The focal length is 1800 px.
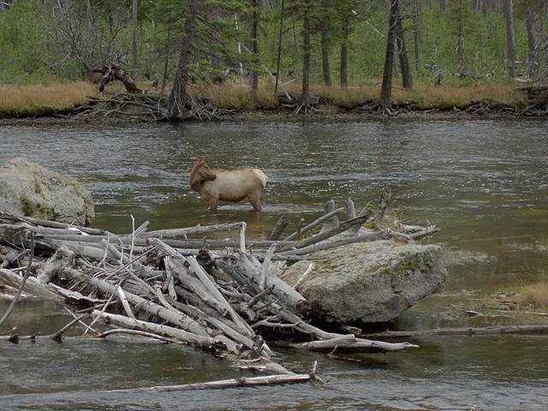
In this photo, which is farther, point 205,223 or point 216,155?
point 216,155

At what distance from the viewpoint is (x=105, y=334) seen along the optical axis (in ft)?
48.4

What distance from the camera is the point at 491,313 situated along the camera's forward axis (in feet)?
55.2

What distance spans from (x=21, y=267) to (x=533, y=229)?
10.8 metres

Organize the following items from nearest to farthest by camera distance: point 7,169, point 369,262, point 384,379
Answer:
point 384,379 < point 369,262 < point 7,169

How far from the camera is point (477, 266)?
69.9 feet

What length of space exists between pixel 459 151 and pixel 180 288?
36640 mm

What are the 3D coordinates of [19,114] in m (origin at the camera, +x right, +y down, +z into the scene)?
(-10.48, -3.75, 74.06)

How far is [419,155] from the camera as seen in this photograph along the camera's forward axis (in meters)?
49.8

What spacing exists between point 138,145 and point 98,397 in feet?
143

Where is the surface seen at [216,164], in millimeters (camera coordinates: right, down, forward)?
(-1484, -1045, 46219)

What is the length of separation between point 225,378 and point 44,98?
2525 inches

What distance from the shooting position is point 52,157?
49.1 m

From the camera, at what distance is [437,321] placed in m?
16.4

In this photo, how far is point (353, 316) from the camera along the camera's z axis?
1531 centimetres

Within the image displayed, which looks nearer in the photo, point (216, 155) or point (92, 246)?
point (92, 246)

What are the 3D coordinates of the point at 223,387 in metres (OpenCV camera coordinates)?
(-0.34, 1.25, 12.39)

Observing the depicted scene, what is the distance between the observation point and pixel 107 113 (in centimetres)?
7537

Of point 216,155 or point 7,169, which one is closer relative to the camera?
point 7,169

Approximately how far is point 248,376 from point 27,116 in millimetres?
62399

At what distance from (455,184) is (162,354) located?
24.6m

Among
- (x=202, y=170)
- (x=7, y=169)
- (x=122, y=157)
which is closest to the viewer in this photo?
(x=7, y=169)

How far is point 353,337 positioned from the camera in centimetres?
1404
